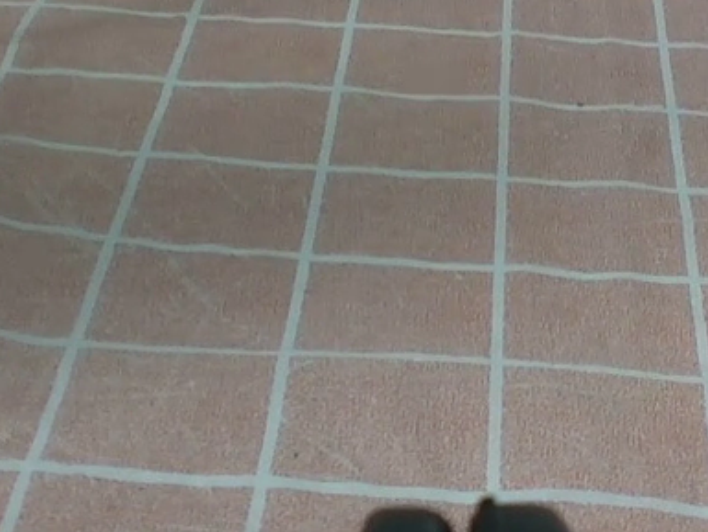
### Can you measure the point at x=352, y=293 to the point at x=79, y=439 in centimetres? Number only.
7.7

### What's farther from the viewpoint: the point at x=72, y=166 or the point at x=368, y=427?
point at x=72, y=166

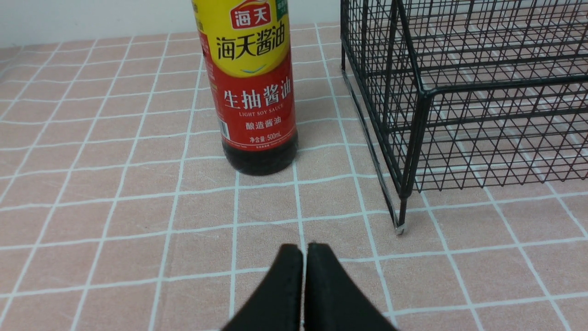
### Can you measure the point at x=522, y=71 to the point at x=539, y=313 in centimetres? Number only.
28.3

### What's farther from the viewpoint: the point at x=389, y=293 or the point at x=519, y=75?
point at x=519, y=75

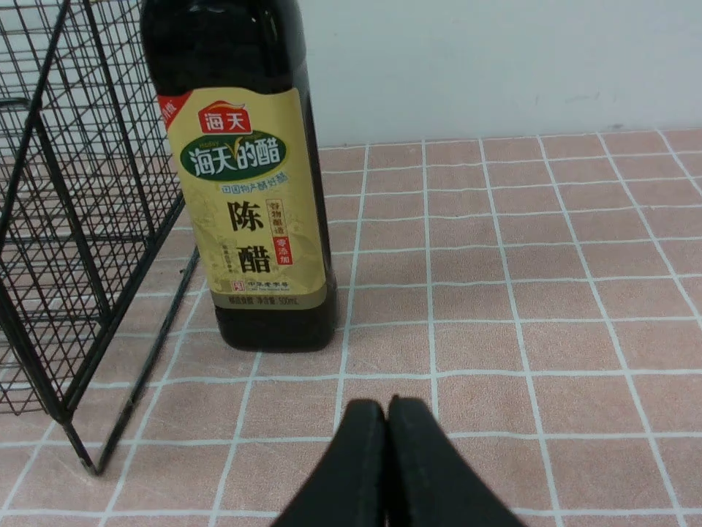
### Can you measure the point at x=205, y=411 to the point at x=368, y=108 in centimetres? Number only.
33.1

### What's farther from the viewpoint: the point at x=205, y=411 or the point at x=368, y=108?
point at x=368, y=108

